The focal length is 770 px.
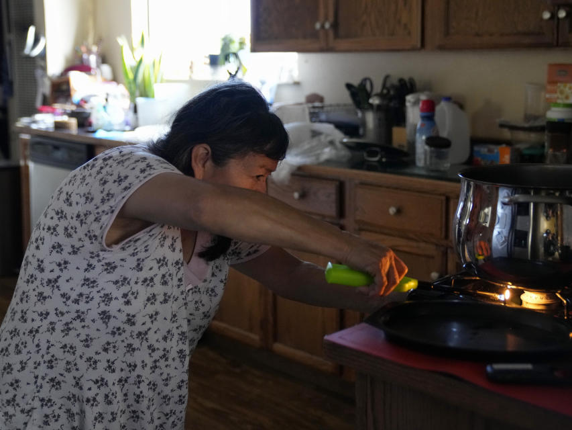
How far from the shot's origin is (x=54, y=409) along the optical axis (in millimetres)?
1396

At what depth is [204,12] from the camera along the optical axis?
442 centimetres

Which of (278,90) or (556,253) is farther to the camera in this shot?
(278,90)

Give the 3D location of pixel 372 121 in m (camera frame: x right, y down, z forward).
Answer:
(0.35, -0.38, 3.14)

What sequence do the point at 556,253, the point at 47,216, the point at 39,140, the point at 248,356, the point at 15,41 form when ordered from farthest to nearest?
1. the point at 15,41
2. the point at 39,140
3. the point at 248,356
4. the point at 47,216
5. the point at 556,253

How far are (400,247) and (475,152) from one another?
519 millimetres

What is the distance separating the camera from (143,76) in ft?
14.2

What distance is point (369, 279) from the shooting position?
1.14 m

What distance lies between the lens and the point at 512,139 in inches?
111

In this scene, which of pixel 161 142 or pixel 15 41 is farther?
pixel 15 41

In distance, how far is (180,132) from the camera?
1410 mm

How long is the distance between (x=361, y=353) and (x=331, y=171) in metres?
1.76

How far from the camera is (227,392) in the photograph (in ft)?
9.88

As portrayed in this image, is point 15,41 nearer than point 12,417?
No

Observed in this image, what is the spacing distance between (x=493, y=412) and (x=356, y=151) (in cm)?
212

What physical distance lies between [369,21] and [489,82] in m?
0.52

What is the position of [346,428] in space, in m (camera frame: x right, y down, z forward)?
(0.21, 0.75, 2.70)

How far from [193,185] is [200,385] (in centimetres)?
205

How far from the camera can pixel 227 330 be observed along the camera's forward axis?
3.34 meters

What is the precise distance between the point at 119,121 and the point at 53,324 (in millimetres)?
2897

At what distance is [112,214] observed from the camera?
125 cm

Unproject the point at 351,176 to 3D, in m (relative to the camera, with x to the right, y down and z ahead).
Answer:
(0.23, -0.14, 2.68)

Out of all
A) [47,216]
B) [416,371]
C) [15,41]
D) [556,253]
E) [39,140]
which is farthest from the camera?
[15,41]
